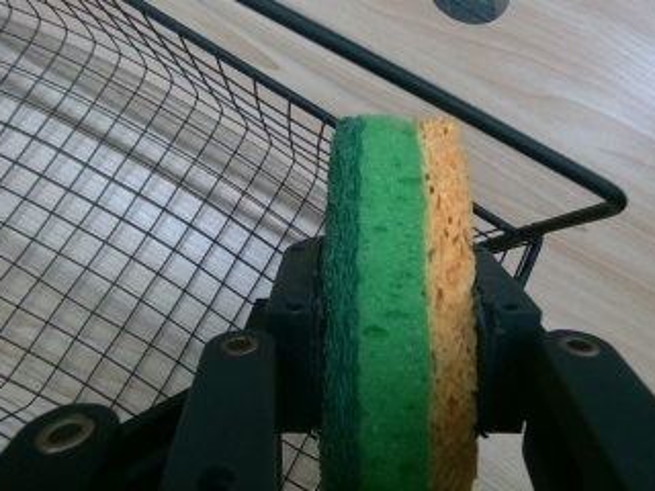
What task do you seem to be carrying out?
Moving a sponge into or out of a wire basket
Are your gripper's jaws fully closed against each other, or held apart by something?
Held apart by an object
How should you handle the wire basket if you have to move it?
Grip it by its sturdy rim or handle rather than the thin mesh, and lift it level.
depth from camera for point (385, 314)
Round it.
7 centimeters
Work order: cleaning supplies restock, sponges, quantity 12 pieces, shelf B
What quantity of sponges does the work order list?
12 pieces
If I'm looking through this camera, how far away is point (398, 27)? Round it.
23 centimeters
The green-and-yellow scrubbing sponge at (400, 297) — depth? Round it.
7 centimeters
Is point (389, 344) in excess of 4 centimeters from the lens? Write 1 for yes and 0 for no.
1
